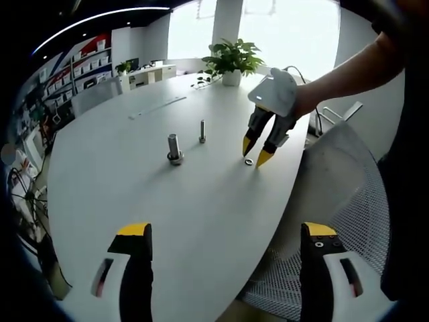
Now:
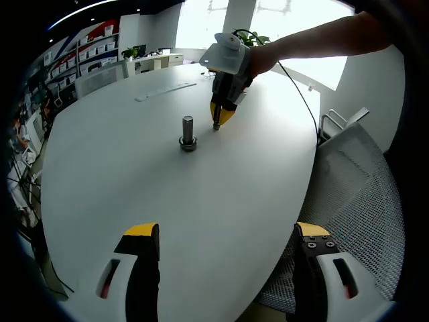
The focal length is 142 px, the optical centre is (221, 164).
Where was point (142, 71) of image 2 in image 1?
[137, 84]
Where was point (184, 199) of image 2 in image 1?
[173, 208]
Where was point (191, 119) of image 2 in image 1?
[175, 137]
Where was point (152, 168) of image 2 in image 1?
[145, 182]
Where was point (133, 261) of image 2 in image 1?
on the gripper
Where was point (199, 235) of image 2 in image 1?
[186, 239]
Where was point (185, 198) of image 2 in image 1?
[174, 208]
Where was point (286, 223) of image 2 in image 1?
[268, 226]
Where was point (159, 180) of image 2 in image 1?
[151, 192]
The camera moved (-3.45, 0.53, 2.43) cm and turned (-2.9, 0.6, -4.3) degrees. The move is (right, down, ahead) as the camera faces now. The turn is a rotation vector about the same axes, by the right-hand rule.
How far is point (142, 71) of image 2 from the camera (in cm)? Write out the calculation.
In image 1: (137, 84)
Lens distortion: too large to triangulate
Depth by eye ≈ 228.7 cm
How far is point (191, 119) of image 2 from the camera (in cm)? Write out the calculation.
In image 1: (175, 137)
Lens distortion: small
With the camera's turn undone = (175, 137) rotated by (2.9, -0.6, 4.3) degrees = (175, 126)
Parallax in x = 175 - 191 = -16 px
Pixels from centre = 175 - 221 = -46 px
Depth = (focal length * move right - pixels from centre * move ahead) / parallax = (142 * (-3.45) - (-46) * 2.43) / (-16) = (-489.9 - (-111.78)) / (-16) = -378.12 / (-16) = 23.6 cm
